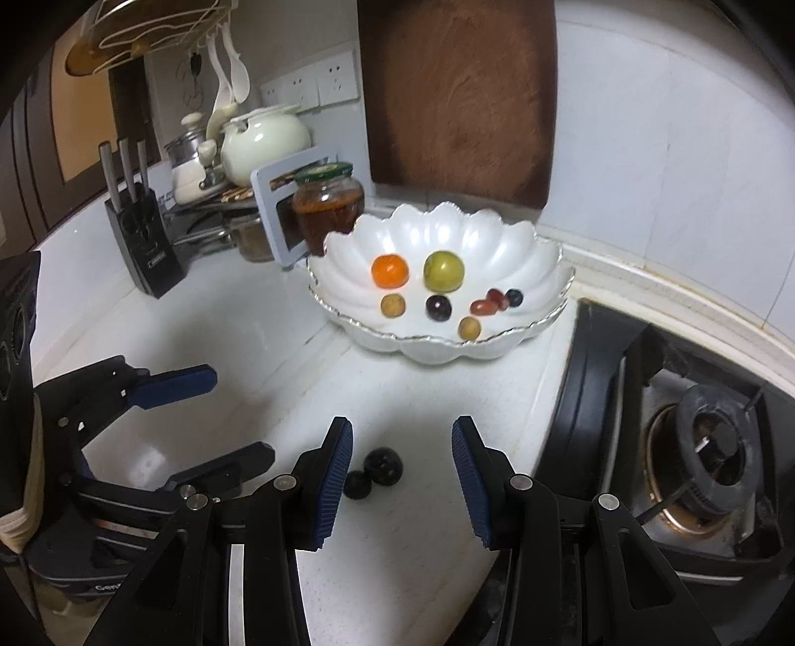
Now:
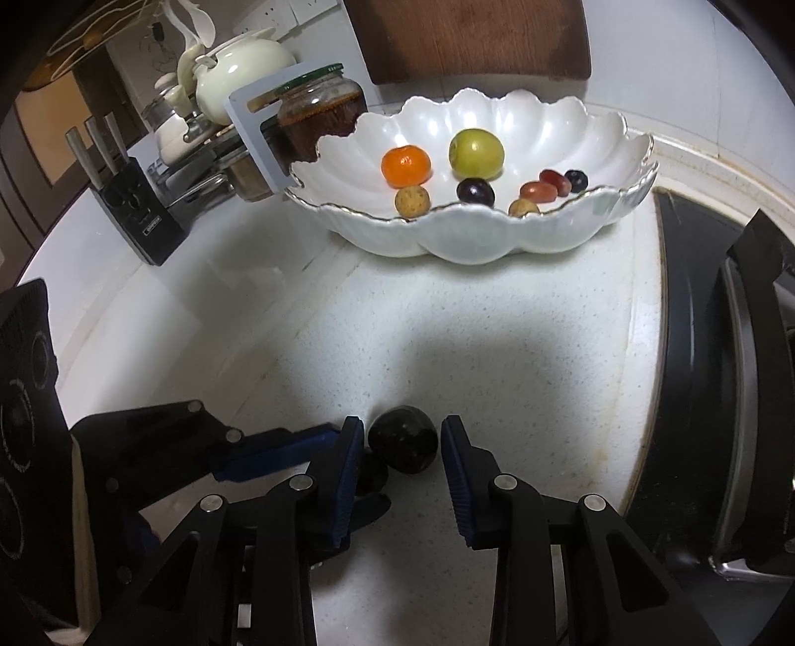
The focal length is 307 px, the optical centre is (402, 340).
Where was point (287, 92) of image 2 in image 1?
[306, 183]
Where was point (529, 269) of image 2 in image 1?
[469, 366]
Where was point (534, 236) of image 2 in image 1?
[474, 351]
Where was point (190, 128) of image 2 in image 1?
[207, 177]
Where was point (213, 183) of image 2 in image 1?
[217, 234]
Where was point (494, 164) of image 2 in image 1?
[456, 280]
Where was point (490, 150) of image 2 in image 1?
[454, 271]
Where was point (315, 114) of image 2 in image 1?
[325, 210]
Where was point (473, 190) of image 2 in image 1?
[437, 305]
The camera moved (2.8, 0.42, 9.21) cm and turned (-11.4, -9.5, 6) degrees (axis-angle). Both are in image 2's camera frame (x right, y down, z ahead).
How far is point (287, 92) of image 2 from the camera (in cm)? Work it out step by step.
Same point in image 1: (306, 183)
Lens distortion: too large to triangulate
Depth ~ 22.8 cm
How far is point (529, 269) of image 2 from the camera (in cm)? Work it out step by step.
Same point in image 1: (469, 366)
Lens distortion: too large to triangulate
Depth ~ 17.5 cm
